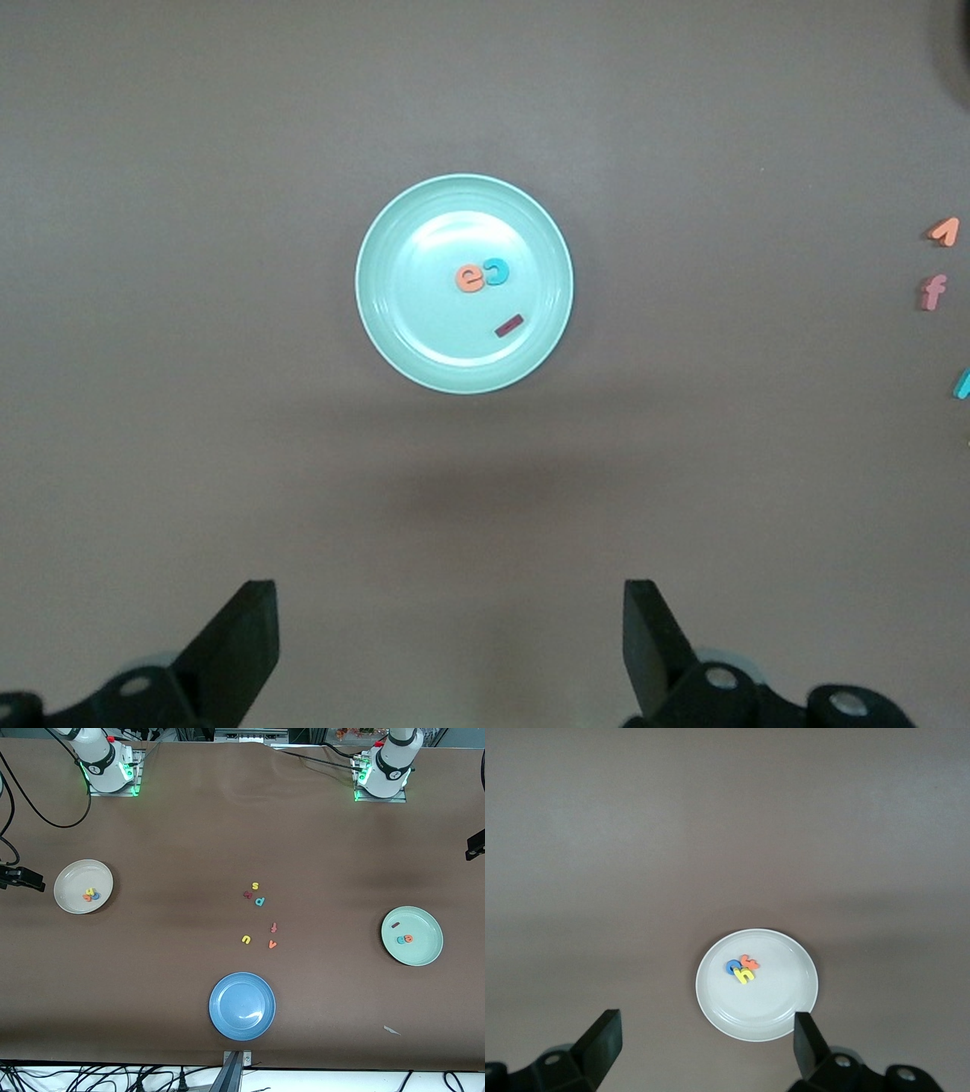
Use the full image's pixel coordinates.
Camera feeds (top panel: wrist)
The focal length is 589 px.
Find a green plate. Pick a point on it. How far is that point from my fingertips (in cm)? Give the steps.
Where the fingertips would meet: at (453, 593), depth ≈ 16.4 cm
Green plate: at (416, 326), depth ≈ 55.9 cm
Forward = object depth - fingertip depth = 55.9 - 16.4 = 39.5 cm
Right of the fingertips ≈ -6.0 cm
Down from the fingertips ≈ -10.4 cm
Total distance = sqrt(forward^2 + right^2 + down^2) = sqrt(39.5^2 + (-6.0)^2 + (-10.4)^2) = 41.3 cm
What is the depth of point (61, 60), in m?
0.52
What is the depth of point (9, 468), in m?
0.59
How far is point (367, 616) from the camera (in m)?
0.62
